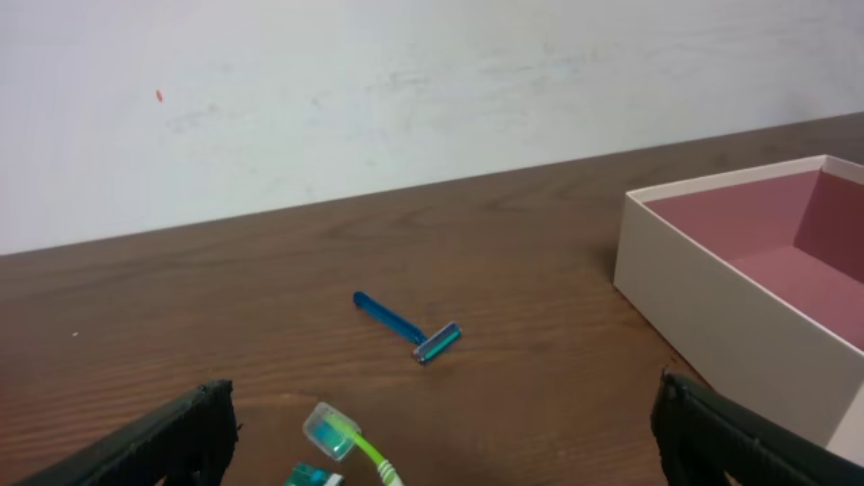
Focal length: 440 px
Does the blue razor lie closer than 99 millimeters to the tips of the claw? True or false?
False
